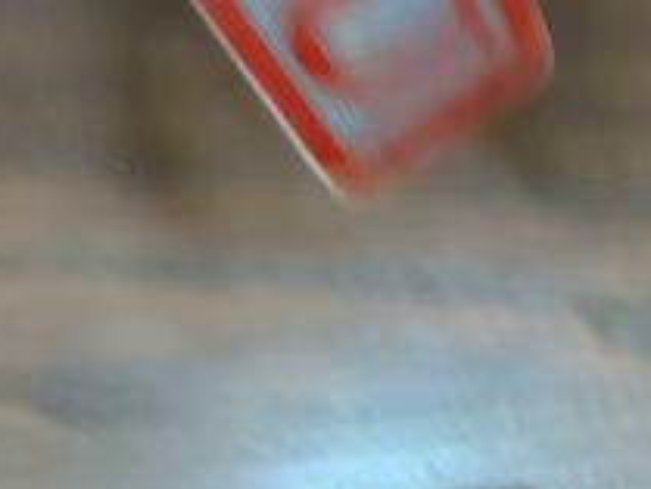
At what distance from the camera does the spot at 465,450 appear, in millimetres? The z-distance from the camera to the spot at 465,450 is 149mm.
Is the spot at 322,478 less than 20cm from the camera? yes
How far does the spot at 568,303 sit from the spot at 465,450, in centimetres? In the real scene, the spot at 465,450 and the spot at 568,303 are separated by 2.7cm, point to point.
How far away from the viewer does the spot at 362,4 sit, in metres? The distance between the lens and the spot at 362,4 is 0.110m.
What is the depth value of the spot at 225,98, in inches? The distance between the lens and the spot at 225,98 is 5.6in.
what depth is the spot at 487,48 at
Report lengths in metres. Along the camera's viewing axis, the spot at 487,48 is 0.110m out.
